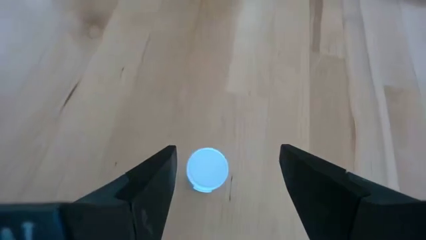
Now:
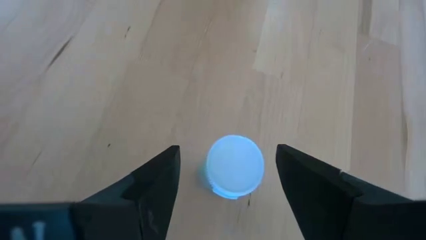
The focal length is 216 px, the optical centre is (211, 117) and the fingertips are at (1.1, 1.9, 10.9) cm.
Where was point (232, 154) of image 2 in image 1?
[205, 162]
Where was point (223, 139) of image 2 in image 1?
[197, 152]
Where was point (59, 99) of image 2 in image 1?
[75, 128]
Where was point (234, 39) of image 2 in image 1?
[209, 68]
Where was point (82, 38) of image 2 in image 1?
[88, 79]
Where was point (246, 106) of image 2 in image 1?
[222, 122]
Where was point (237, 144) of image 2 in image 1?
[208, 155]
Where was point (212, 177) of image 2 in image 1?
[192, 179]
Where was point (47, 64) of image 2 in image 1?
[63, 103]
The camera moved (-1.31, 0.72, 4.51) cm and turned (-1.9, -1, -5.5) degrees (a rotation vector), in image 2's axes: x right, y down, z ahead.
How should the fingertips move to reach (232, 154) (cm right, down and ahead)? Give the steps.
Same point in image 1: (205, 162)
Lens distortion: small
With the camera's turn undone = (205, 162) rotated by (1.9, 1, 5.5) degrees = (205, 154)
Disparity in x = 205 - 232 = -27 px
Pixels from centre = 205 - 211 = -6 px
Depth = (focal length × move right - pixels from centre × move ahead) / disparity = (216 × (-1.31) - (-6) × 4.51) / (-27) = (-282.96 - (-27.06)) / (-27) = -255.9 / (-27) = 9.5 cm
Right of the camera = (x - centre x) × depth / focal length = (232 - 211) × 9.5 / 216 = 0.9 cm
Down from the camera = (y - centre y) × depth / focal length = (154 - 117) × 9.5 / 216 = 1.6 cm
From the fingertips = (right, down, depth) - fingertips = (0.9, 1.6, 9.5) - (1.1, 1.9, 10.9) = (-0.2, -0.3, -1.4) cm
Is that point where the fingertips would close? yes
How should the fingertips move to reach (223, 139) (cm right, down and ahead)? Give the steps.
Same point in image 1: (197, 152)
Lens distortion: small
With the camera's turn undone = (197, 152) rotated by (1.9, 1, 5.5) degrees = (198, 143)
Disparity in x = 198 - 223 = -25 px
Pixels from centre = 198 - 211 = -13 px
Depth = (focal length × move right - pixels from centre × move ahead) / disparity = (216 × (-1.31) - (-13) × 4.51) / (-25) = (-282.96 - (-58.63)) / (-25) = -224.33 / (-25) = 9.0 cm
Right of the camera = (x - centre x) × depth / focal length = (223 - 211) × 9.0 / 216 = 0.5 cm
Down from the camera = (y - centre y) × depth / focal length = (139 - 117) × 9.0 / 216 = 0.9 cm
From the fingertips = (right, down, depth) - fingertips = (0.5, 0.9, 9.0) - (1.1, 1.9, 10.9) = (-0.6, -1.0, -1.9) cm
Is that point where the fingertips would close? maybe
